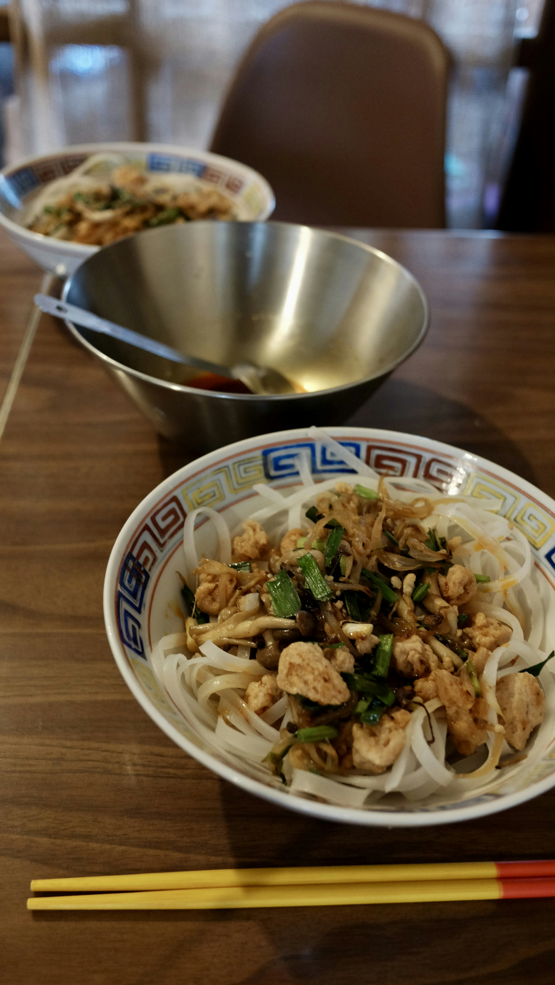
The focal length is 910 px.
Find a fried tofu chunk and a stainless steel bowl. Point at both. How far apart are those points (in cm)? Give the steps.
Fried tofu chunk: at (458, 707), depth ≈ 35.8 cm
Stainless steel bowl: at (249, 319), depth ≈ 59.8 cm
Difference in the image plane ≈ 21.7 cm
Depth difference = 59.8 - 35.8 = 24.0 cm
Distance = √(difference in the image plane² + depth difference²) = √(21.7² + 24.0²) = 32.4 cm
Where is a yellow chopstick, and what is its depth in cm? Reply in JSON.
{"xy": [286, 894], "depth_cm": 34.7}
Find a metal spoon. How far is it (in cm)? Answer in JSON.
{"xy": [166, 352], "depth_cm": 50.4}
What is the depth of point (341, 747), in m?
0.352
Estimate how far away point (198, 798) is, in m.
0.377
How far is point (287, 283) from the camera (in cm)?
58.9
